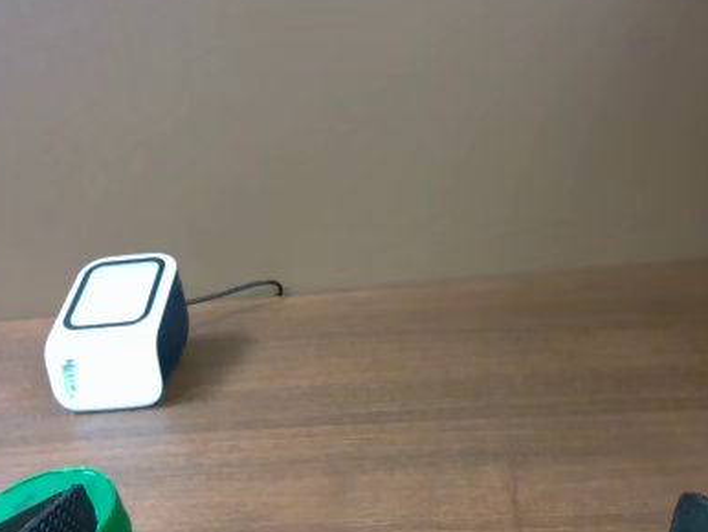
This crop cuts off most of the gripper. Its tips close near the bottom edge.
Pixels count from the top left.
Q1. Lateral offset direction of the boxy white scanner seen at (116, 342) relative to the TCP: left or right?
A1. Confirmed: left.

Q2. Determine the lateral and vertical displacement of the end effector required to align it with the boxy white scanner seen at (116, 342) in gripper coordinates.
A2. It's 20.5 cm left and 14.5 cm down in the gripper's frame.

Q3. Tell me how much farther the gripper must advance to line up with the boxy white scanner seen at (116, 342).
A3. 32.7 cm more.

